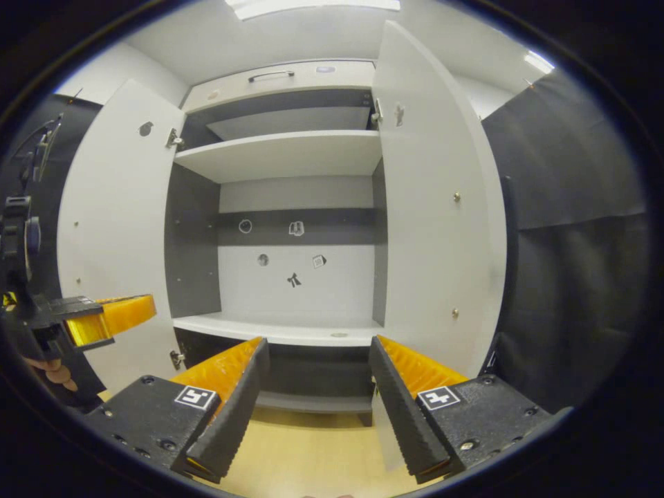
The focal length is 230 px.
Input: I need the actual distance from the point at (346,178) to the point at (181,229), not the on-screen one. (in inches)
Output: approximately 18.9 inches
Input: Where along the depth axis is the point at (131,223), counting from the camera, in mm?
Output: approximately 288 millimetres
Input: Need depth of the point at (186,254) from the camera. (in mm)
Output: approximately 477 millimetres
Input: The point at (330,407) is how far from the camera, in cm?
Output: approximately 43.1 centimetres
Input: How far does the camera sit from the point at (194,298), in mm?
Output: approximately 496 millimetres
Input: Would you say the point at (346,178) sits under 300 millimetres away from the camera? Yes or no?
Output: no
